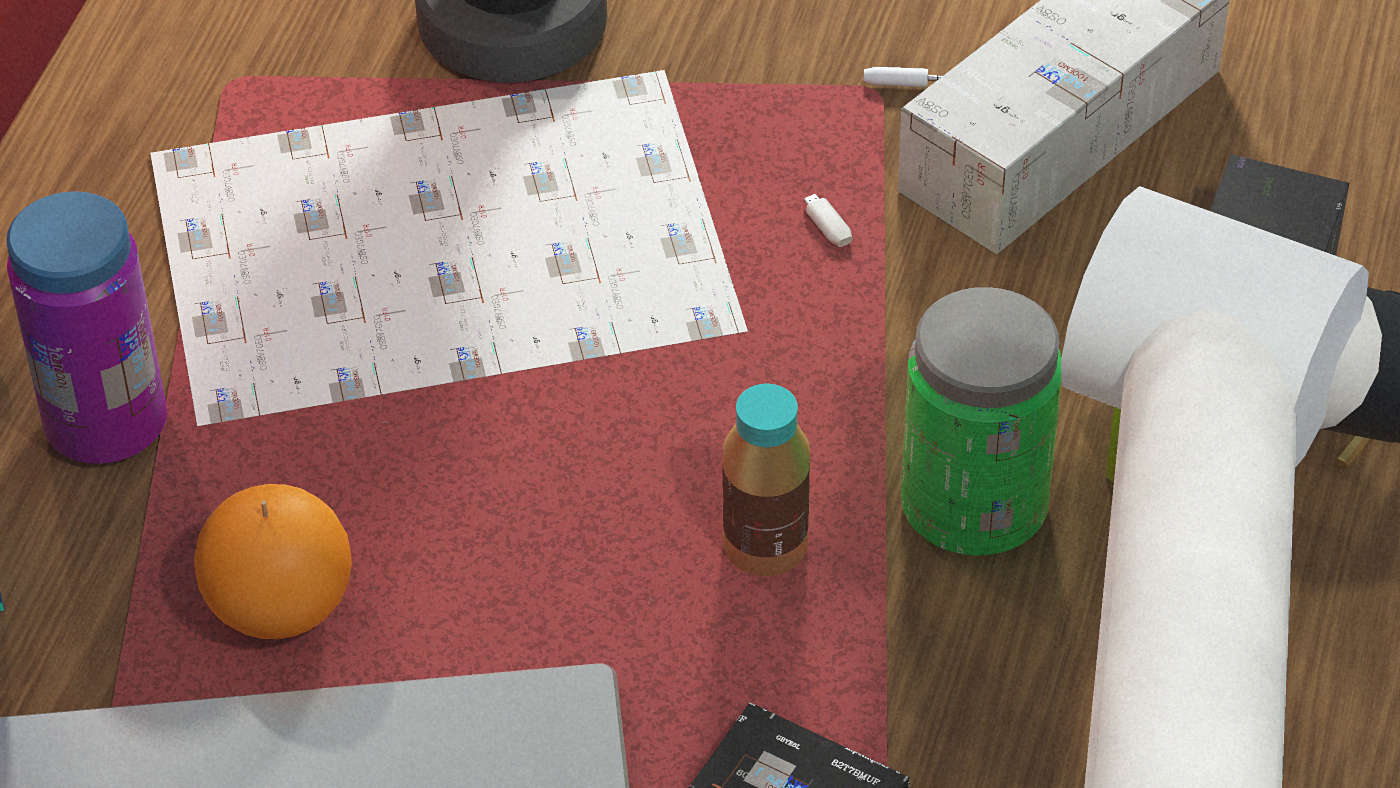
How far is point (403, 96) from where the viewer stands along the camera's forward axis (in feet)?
6.51

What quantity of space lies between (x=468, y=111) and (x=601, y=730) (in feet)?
1.48

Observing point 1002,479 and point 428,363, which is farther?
point 428,363

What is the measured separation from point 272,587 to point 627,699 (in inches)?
7.16

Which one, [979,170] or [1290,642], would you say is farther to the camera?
[979,170]

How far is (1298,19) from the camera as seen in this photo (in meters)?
2.02

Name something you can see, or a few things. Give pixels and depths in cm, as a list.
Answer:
- plug (898, 76): 197.8 cm
- jar (981, 421): 167.5 cm

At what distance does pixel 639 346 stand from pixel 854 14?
0.29 m

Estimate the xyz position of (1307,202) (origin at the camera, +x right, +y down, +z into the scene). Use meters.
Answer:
(0.320, -0.101, 1.823)

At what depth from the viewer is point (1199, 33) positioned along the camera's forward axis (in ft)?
6.38

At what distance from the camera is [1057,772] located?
1.67 meters

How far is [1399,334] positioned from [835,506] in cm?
38.9

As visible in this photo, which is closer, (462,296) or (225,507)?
(225,507)

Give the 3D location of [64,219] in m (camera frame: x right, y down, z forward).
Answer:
(-0.315, -0.087, 1.717)

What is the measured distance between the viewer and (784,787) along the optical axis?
163.0cm

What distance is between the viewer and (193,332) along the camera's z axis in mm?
1862

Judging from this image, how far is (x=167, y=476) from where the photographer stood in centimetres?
179.5

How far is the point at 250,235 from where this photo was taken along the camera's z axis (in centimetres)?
191.0
